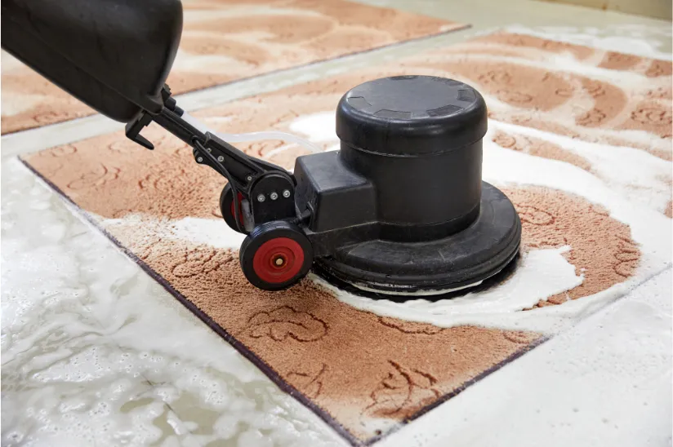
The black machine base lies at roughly 6.6 feet from the camera.
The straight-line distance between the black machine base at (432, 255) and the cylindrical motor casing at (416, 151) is 0.7 feet.
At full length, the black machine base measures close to 1.3 feet.
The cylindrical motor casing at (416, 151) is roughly 0.9 feet across.
